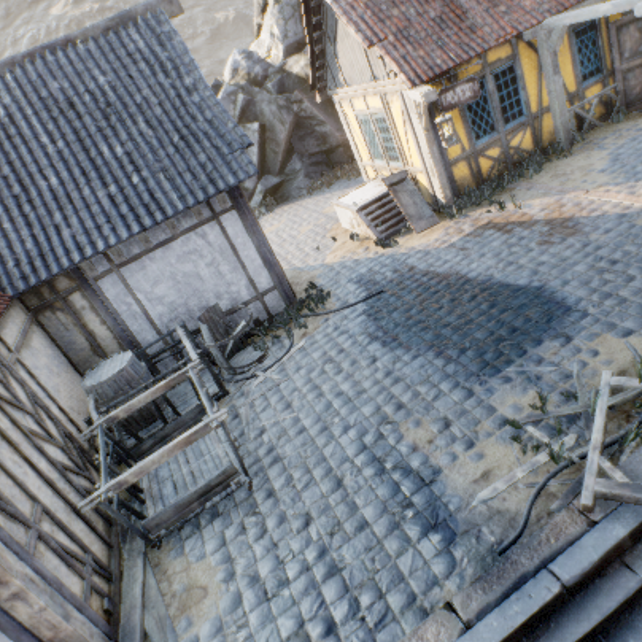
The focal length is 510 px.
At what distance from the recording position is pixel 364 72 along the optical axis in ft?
37.9

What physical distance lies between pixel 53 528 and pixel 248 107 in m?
16.3

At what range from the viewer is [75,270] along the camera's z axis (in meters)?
8.93

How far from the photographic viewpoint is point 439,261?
9.78 meters

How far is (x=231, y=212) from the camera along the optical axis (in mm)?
9553

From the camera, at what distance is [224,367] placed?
9254 mm

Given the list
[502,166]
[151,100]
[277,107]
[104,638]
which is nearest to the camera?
[104,638]

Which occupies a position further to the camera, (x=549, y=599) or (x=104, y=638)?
(x=104, y=638)

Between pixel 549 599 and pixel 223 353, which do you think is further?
pixel 223 353

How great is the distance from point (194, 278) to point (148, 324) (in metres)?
1.20

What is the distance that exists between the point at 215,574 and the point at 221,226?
234 inches

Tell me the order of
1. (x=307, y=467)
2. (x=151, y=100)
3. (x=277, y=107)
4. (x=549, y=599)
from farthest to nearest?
1. (x=277, y=107)
2. (x=151, y=100)
3. (x=307, y=467)
4. (x=549, y=599)

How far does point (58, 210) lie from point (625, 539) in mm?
8683

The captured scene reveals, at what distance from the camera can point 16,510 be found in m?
5.20

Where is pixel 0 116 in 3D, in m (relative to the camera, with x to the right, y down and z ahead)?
(-5.34, -3.45, 8.74)

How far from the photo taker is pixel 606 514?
4.42 metres

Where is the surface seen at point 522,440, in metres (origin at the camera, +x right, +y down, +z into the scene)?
(2.21, 1.30, 5.48)

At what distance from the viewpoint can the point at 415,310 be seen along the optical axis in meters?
8.65

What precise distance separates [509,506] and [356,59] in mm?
10365

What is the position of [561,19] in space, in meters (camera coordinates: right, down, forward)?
(4.99, -6.24, 10.02)

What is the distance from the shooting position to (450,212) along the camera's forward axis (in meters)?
11.1

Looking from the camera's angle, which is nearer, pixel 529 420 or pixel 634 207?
pixel 529 420

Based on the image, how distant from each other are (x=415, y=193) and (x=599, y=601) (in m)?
9.46
